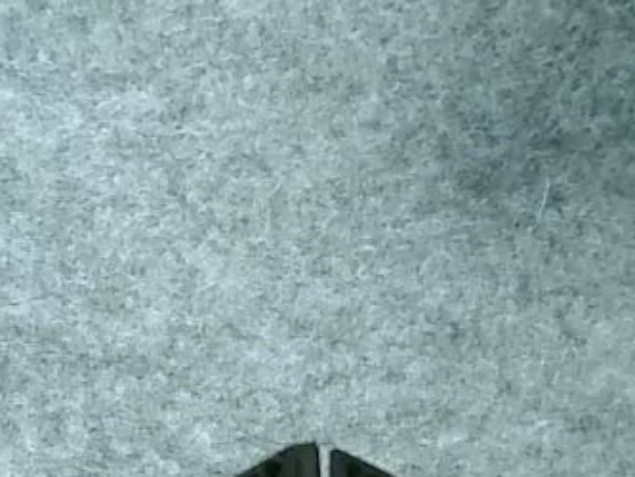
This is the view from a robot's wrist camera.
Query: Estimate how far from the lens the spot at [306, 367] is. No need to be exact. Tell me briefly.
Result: Depth: 19 centimeters.
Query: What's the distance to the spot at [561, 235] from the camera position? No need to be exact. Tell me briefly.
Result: It's roughly 17 centimeters from the lens.
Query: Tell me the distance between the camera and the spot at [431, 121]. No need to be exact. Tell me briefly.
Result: Approximately 17 centimeters.
